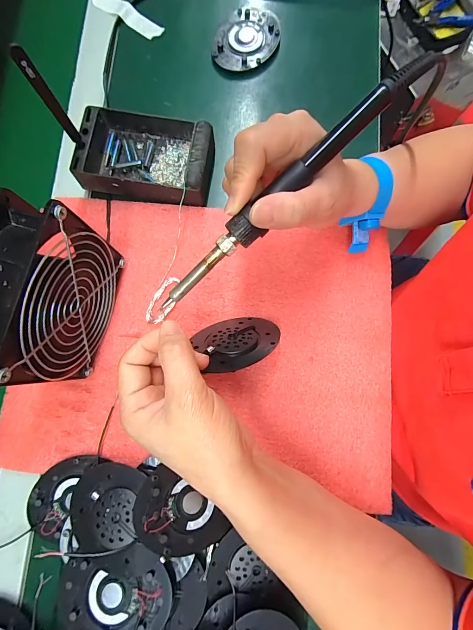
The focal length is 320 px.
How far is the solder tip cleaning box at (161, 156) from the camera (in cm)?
31.7
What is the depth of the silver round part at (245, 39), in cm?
35.5
